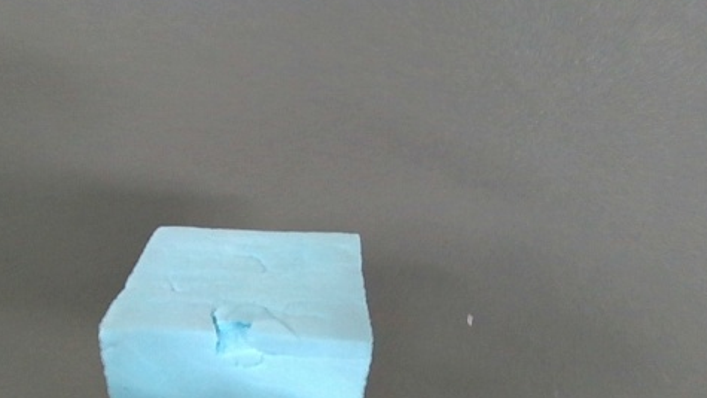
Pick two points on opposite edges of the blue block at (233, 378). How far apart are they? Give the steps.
True size ≈ 5.9 cm
Endpoints: (106, 374), (363, 384)
Apparent size = √((363 − 106)² + (384 − 374)²) = 257 px
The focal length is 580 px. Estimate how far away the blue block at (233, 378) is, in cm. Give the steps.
Depth = focal length × true size ÷ apparent size = 580 × 5.9 ÷ 257 = 13.3 cm
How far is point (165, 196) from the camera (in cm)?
26.5
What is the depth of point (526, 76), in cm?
24.3
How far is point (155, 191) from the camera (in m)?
0.264
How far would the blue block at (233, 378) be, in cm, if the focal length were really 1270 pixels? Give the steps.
Depth = focal length × true size ÷ apparent size = 1270 × 5.9 ÷ 257 = 29.2 cm
